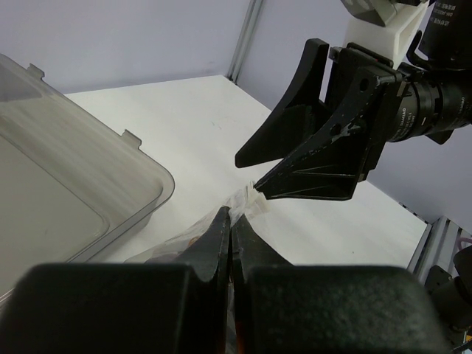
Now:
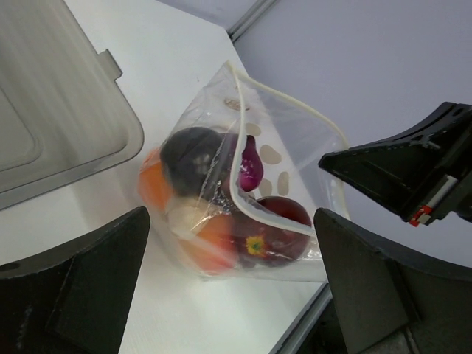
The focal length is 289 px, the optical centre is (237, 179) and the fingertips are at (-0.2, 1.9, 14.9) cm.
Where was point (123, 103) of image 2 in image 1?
[150, 162]
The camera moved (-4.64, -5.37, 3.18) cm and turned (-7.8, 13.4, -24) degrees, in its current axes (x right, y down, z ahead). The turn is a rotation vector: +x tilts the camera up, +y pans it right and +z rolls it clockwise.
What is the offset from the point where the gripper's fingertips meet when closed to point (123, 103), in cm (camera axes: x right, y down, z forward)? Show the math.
Same point in image 1: (150, 162)
Lens distortion: small
With the camera's turn undone = (150, 162) rotated by (7.8, -13.4, 24) degrees = (93, 65)
Shift in y = 65 - 103 = -38 px
Pixels from centre = 65 - 179 = -114 px
Depth = (focal length · move down - pixels from centre · move ahead) / shift = (289 · (-5.37) - (-114) · 3.18) / (-38) = (-1551.93 - (-362.52)) / (-38) = -1189.41 / (-38) = 31.3 cm
Right of the camera = (x - centre x) · depth / focal length = (123 - 237) · 31.3 / 289 = -12.3 cm
Down from the camera = (y - centre y) · depth / focal length = (103 - 179) · 31.3 / 289 = -8.2 cm
Offset = (right, down, depth) - fingertips = (-12.3, -8.2, 31.3) - (-0.2, 1.9, 14.9) = (-12.1, -10.1, 16.4) cm
Between the fingers? no
